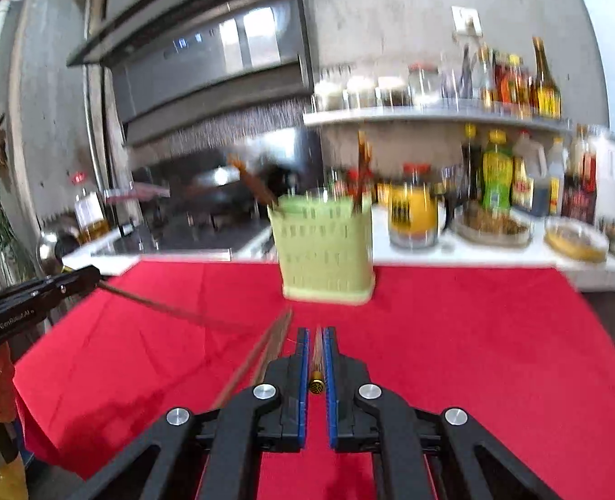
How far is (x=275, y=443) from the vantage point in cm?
6.4

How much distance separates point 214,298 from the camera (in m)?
0.456

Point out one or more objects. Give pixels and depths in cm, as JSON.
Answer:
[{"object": "yellow jug", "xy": [415, 215], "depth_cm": 48.7}]

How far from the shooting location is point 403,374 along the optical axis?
26.1 cm

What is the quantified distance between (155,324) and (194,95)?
0.858m

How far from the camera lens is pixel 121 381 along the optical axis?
28.5 cm

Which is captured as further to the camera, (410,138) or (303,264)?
(410,138)

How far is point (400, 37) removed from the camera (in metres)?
0.634

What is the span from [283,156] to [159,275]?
56.6 cm

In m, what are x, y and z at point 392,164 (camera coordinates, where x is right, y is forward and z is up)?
(0.264, 0.823, 0.272)

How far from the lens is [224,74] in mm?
786

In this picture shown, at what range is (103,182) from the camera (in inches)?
44.45

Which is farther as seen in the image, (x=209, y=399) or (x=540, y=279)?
(x=540, y=279)

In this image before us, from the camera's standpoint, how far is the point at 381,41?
0.659 metres

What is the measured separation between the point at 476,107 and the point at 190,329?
2.739 feet

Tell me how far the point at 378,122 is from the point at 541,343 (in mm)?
743

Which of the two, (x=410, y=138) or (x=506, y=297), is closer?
(x=506, y=297)

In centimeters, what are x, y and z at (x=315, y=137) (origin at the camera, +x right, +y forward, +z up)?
(2.5, 85.7, 36.4)
